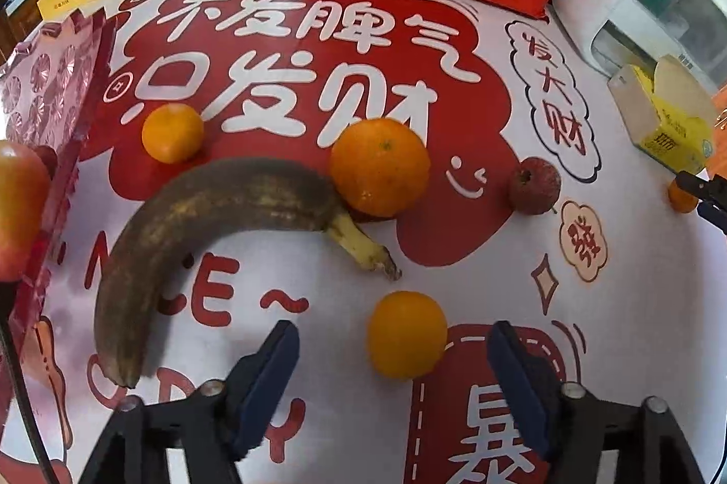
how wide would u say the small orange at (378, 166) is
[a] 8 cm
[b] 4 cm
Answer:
b
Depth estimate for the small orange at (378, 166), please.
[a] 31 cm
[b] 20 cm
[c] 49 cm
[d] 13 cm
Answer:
d
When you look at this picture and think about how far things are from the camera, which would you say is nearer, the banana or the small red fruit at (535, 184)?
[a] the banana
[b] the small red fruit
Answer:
a
